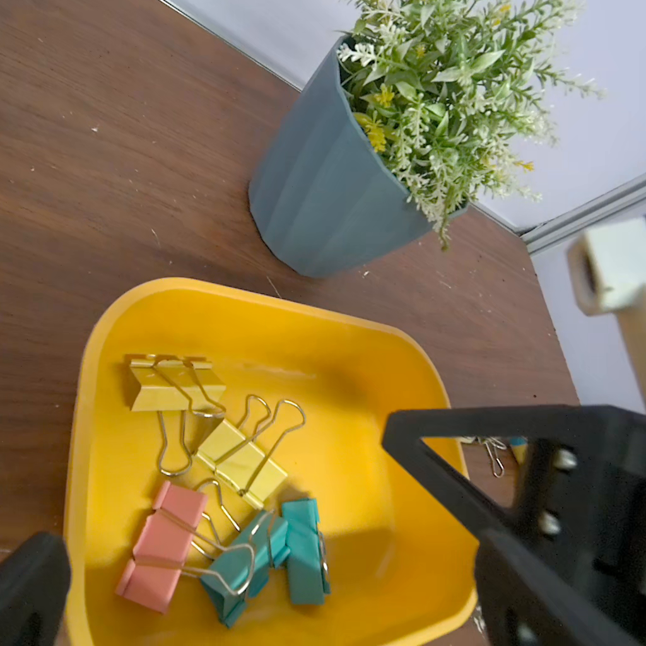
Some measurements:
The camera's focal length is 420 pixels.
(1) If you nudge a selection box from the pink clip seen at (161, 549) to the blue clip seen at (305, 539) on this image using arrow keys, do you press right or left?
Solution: Right.
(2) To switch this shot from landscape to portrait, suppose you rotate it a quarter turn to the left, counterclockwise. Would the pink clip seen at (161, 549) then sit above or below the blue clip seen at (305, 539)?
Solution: Below.
